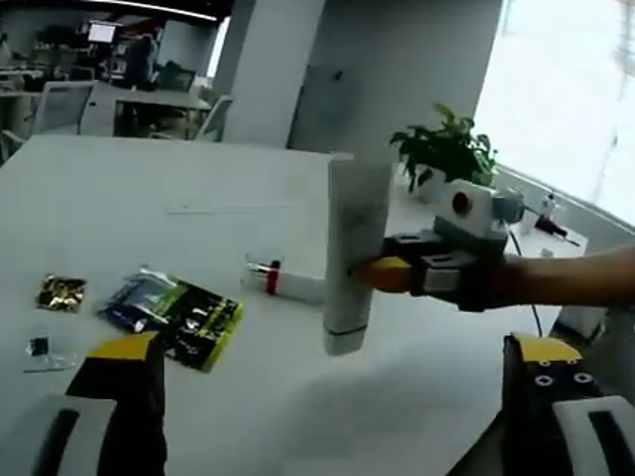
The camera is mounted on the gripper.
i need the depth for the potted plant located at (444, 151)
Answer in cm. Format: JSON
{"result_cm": 96.8}
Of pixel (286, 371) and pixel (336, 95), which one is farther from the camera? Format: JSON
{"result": "pixel (336, 95)"}
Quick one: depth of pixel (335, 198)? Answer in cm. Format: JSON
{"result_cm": 22.8}
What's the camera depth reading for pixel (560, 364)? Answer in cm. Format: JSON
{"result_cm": 7.3}
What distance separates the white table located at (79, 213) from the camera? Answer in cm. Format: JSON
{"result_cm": 44.1}
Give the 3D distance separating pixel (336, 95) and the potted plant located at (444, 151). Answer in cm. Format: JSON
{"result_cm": 276.4}
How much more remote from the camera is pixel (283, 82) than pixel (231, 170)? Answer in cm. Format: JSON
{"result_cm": 200.5}
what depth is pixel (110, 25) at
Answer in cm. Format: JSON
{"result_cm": 324.2}
